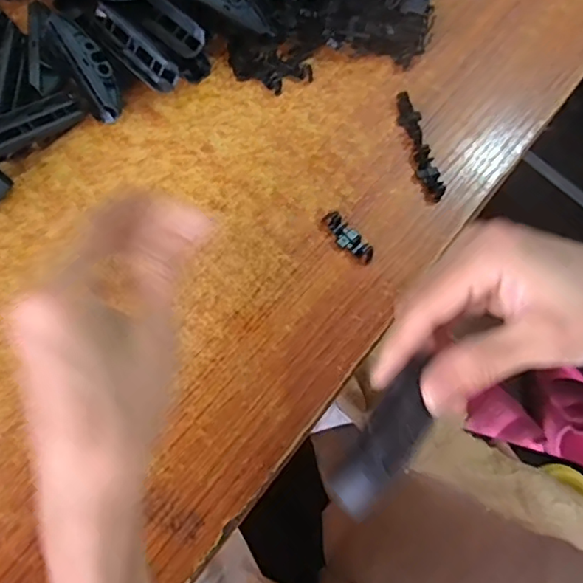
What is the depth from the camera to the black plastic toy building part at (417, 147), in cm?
33.9
